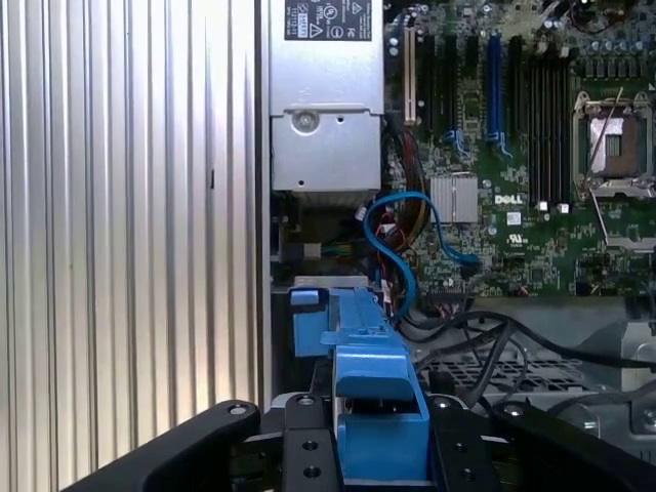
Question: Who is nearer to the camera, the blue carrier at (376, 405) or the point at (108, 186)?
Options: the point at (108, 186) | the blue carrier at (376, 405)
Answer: the blue carrier at (376, 405)

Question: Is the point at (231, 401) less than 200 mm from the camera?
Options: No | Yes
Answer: Yes

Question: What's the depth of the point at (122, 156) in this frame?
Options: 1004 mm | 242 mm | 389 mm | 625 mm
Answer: 389 mm

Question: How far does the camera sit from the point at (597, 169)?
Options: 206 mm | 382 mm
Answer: 382 mm

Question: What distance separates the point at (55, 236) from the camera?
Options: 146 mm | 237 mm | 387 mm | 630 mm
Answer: 387 mm

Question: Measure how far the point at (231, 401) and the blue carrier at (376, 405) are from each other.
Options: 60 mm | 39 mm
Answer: 39 mm

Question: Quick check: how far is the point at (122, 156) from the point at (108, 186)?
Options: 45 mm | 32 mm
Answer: 32 mm

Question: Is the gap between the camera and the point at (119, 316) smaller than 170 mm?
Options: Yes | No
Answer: No

